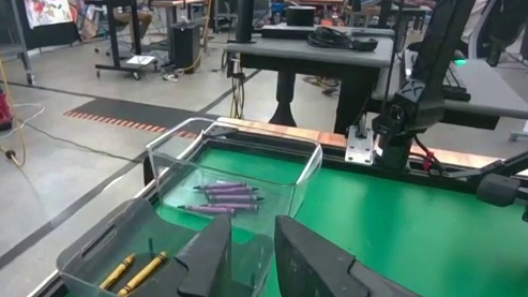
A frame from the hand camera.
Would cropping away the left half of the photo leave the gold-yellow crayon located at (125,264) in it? No
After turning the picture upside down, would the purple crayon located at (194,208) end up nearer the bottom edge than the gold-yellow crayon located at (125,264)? Yes
